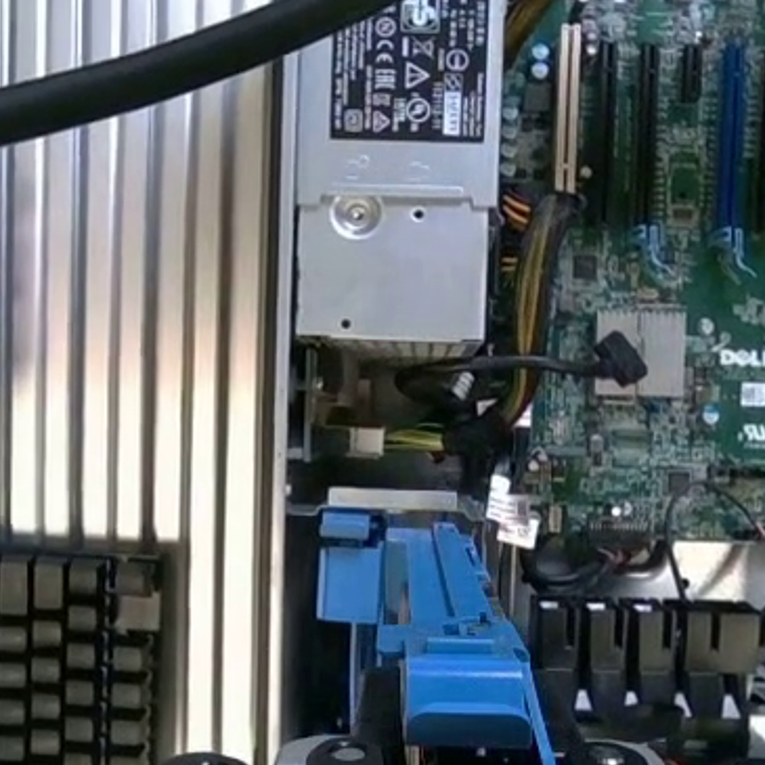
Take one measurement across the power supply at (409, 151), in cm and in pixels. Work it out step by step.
True size ≈ 6.6 cm
Edges: (296, 148), (498, 155)
Size in pixels = √((498 - 296)² + (155 - 148)²) = 202 px
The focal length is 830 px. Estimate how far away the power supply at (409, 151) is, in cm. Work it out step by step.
Depth = focal length · true size / size in pixels = 830 · 6.6 / 202 = 27.1 cm
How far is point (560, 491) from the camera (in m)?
0.42
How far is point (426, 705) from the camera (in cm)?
11.9
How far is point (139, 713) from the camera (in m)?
0.42
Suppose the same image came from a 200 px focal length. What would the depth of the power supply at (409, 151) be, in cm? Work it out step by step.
Depth = focal length · true size / size in pixels = 200 · 6.6 / 202 = 6.5 cm
